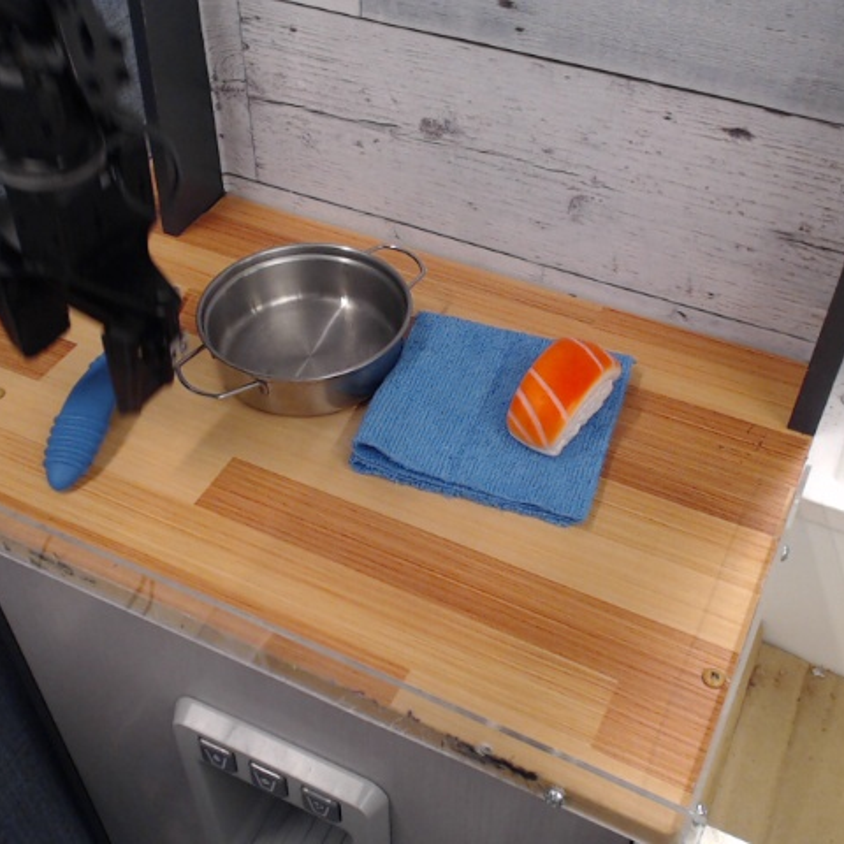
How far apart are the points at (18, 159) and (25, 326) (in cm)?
10.0
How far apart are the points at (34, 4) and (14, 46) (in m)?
0.044
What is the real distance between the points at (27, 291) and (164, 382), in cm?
6.5
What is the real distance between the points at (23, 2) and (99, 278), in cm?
11.2
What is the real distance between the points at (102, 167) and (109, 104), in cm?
2.4
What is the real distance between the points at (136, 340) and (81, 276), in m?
0.030
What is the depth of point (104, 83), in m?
0.354
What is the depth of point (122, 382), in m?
0.414
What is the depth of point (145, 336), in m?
0.399
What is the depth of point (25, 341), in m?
0.445
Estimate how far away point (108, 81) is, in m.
0.356
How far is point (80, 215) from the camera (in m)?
0.377
